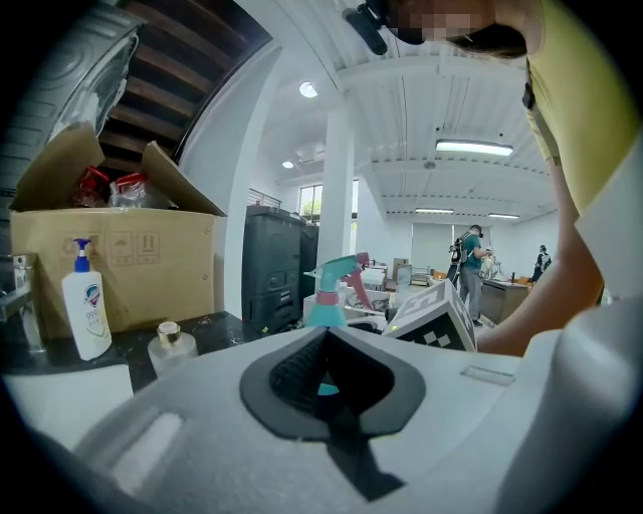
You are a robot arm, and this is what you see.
Input: Distance of the surface at (333, 223) from the lens?
(A) 0.80 metres (B) 0.48 metres (C) 0.29 metres (D) 1.32 metres
Output: D
Input: Distance of the spray bottle located at (332, 288) from the lens?
(A) 0.09 metres (B) 0.14 metres (C) 0.20 metres (D) 0.30 metres
Output: C
Input: Distance of the surface at (191, 213) from the lens?
(A) 0.57 metres (B) 1.16 metres (C) 0.14 metres (D) 0.28 metres
Output: D
Input: Distance of the surface at (345, 155) from the lens?
(A) 1.27 metres (B) 0.79 metres
Output: A
Input: Distance of the surface at (334, 180) from the lens?
(A) 1.32 metres (B) 2.72 metres
Output: A
